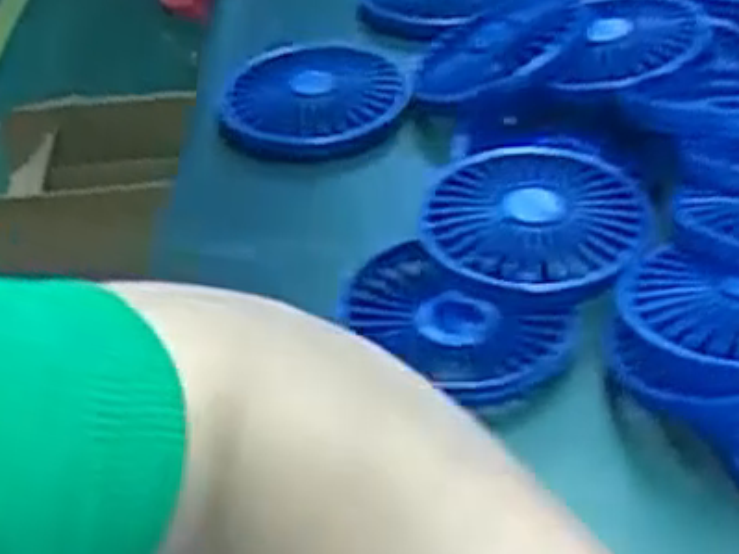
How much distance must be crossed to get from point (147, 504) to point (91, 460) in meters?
0.015

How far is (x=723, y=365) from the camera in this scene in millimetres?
382

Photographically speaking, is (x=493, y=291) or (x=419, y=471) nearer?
(x=419, y=471)

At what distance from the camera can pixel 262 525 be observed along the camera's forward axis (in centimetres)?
31.5

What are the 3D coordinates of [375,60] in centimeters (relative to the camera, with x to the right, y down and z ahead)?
(0.2, -10.2, 58.4)

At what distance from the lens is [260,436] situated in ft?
1.013

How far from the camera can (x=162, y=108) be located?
131.1cm

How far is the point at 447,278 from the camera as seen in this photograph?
461 mm

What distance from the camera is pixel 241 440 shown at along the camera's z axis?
12.23 inches

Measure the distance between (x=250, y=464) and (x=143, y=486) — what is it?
0.054m

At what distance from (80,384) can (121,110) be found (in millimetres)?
1132

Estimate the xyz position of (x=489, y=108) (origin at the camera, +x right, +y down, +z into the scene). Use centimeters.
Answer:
(5.4, -7.7, 56.1)

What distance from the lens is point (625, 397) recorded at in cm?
41.5

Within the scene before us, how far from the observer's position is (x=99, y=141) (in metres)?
1.418

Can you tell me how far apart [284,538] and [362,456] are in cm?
3.1

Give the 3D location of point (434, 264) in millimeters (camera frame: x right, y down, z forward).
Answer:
(24, -5, 462)

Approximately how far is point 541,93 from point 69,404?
33.6 centimetres

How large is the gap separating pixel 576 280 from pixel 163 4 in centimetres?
161.4

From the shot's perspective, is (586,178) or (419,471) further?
(586,178)

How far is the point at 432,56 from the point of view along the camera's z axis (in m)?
0.579
